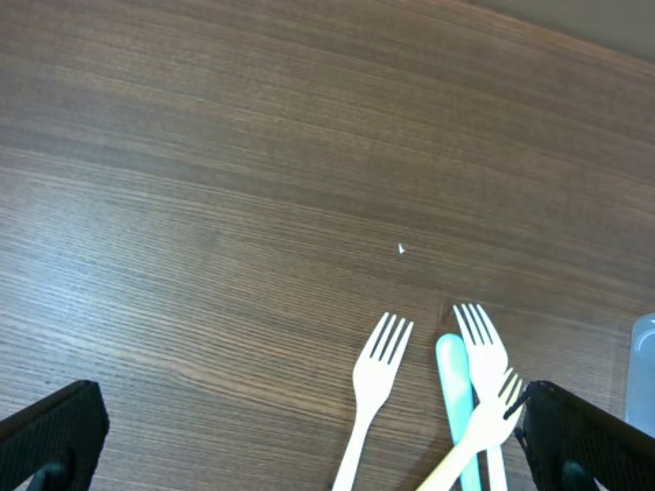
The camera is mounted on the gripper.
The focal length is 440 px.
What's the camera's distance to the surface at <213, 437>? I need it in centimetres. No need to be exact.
26 centimetres
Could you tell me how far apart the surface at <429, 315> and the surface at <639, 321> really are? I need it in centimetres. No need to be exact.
17 centimetres
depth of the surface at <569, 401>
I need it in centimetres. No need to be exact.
8 centimetres
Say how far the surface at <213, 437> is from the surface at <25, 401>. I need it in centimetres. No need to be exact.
11 centimetres
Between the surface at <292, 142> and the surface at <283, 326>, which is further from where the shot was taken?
the surface at <292, 142>
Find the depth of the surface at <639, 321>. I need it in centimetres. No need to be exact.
33 centimetres
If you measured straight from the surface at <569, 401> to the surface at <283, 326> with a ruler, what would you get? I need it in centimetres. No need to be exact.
22 centimetres
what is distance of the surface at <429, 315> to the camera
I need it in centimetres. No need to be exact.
31 centimetres
